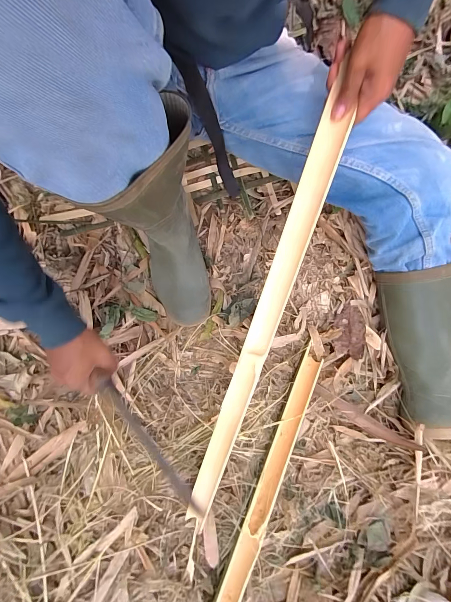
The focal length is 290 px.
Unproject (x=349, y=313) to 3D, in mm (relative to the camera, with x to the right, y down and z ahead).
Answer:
(243, 24, 576)

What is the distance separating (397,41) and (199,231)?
0.364 m

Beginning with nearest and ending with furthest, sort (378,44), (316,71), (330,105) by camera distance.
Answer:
(378,44) → (330,105) → (316,71)

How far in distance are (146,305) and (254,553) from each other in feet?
1.583

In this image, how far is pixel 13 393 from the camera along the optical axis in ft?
1.859

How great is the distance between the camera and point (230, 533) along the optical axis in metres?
0.547

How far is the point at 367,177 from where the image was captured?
44.5 centimetres

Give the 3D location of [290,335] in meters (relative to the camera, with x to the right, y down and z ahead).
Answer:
(0.123, 0.066, 0.556)

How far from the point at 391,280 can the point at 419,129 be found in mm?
238

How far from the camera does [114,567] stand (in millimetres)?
533

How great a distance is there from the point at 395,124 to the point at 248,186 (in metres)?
0.248

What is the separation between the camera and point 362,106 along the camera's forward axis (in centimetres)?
35.1

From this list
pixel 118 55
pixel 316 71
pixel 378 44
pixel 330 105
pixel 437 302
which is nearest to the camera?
pixel 118 55

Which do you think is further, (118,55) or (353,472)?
(353,472)

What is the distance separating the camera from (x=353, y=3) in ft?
1.852

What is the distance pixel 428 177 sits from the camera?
433 millimetres

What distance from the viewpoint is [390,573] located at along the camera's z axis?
0.520 meters

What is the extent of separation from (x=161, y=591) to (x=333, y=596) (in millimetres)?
306

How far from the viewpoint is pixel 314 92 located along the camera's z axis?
1.359ft

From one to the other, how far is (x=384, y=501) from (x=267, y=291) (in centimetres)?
48.3

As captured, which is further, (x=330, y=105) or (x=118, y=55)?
(x=330, y=105)

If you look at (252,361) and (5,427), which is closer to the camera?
(252,361)

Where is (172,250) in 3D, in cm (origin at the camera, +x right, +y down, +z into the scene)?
(-8.7, -8.3, 48.3)
